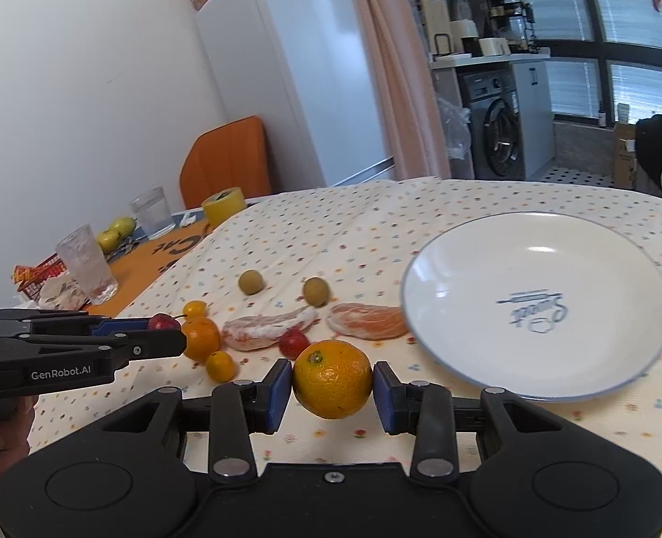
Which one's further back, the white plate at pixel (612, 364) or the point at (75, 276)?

the point at (75, 276)

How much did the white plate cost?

I can't tell the plate's price from a photo.

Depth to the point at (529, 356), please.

~7.7 in

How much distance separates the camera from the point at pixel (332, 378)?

~5.0 in

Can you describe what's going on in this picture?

A black gripper holds an orange fruit over a table with a spotted cloth, where small fruits, peeled citrus pieces and a large white plate are laid out, with a washing machine and a curtain in the background.

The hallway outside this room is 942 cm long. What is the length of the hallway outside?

942 cm

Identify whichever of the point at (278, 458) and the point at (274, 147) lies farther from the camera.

the point at (274, 147)

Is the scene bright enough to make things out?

Yes, the scene is well lit and the objects on the table are easy to make out.

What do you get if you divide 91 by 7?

Dividing 91 by 7 gives 13.

